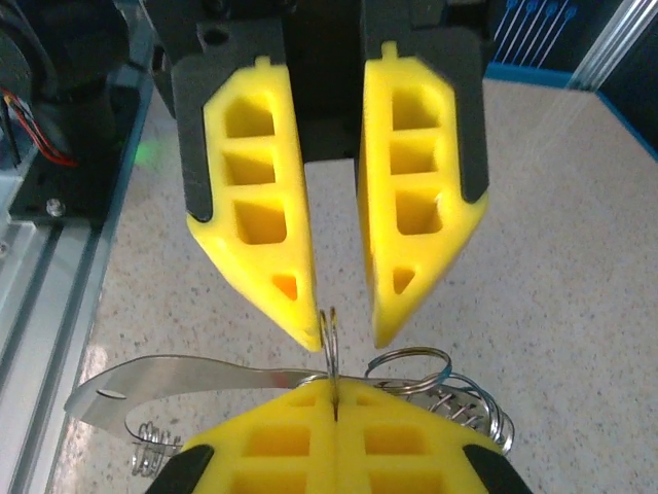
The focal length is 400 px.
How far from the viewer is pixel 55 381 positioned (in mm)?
260

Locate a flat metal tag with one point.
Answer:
[175,378]

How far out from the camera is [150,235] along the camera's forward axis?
0.343 m

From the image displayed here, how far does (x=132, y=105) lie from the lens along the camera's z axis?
17.20 inches

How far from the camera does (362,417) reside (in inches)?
2.83

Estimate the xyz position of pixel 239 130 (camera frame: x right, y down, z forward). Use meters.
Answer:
(-0.022, -0.029, 0.095)

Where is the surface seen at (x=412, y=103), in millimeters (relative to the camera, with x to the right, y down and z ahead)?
(19, -34, 94)

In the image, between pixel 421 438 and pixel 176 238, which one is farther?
pixel 176 238

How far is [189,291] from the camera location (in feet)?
1.041

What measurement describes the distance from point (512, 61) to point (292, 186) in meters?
0.792

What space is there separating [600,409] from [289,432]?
35.2 centimetres

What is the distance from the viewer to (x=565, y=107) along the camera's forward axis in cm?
64.6

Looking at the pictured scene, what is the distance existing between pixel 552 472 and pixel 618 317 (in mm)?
184

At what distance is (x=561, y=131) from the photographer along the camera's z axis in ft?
1.947

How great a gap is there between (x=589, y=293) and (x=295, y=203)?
412 mm

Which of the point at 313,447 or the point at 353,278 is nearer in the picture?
the point at 313,447

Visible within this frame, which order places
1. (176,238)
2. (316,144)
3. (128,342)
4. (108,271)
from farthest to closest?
(176,238) > (108,271) > (128,342) > (316,144)

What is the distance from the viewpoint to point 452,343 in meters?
0.334

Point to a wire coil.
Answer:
[475,406]
